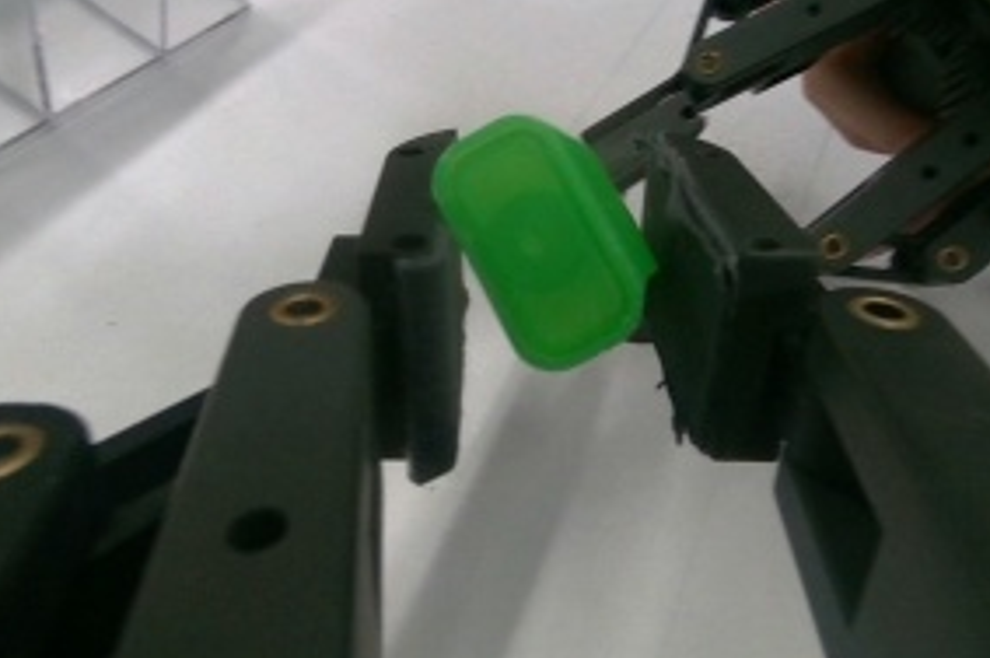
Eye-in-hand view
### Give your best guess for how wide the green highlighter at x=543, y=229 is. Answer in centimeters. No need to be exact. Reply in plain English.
Roughly 2 cm.

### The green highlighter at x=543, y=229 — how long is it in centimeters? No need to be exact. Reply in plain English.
It's 3 cm long.

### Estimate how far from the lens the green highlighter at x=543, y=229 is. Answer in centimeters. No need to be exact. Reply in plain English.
9 cm, roughly.

